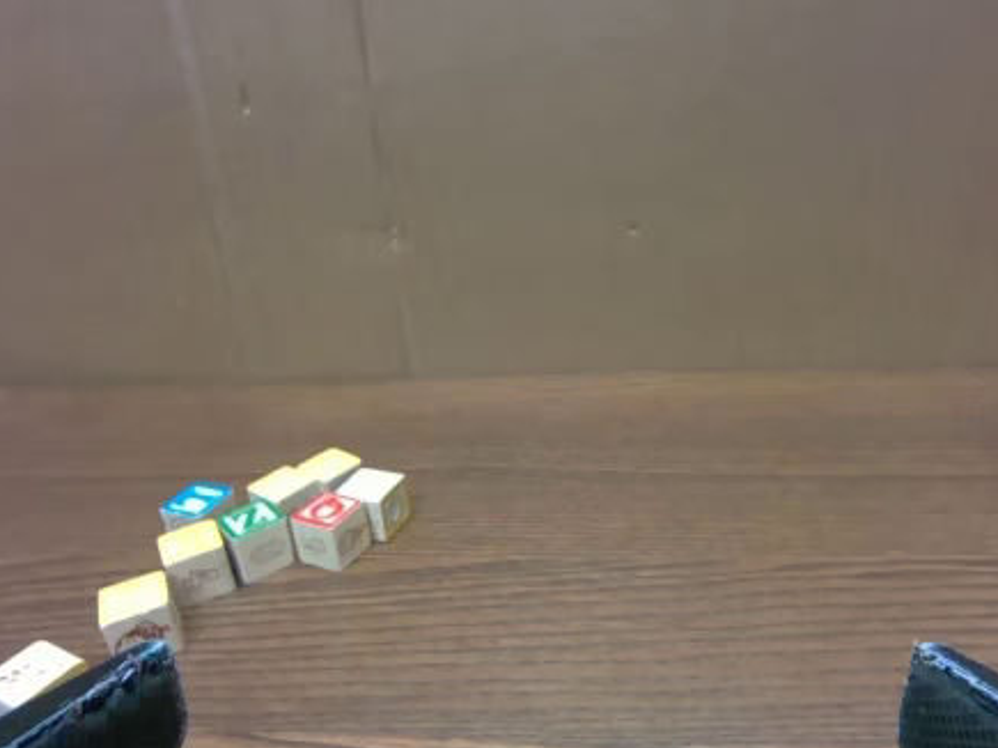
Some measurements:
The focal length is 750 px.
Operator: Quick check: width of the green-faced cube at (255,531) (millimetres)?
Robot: 30 millimetres.
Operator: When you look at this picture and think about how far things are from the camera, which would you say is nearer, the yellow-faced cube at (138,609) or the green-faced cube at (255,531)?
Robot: The yellow-faced cube.
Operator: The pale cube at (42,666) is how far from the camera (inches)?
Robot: 12.4 inches.
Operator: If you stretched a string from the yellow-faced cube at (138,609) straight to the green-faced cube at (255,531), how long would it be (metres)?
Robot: 0.070 metres.
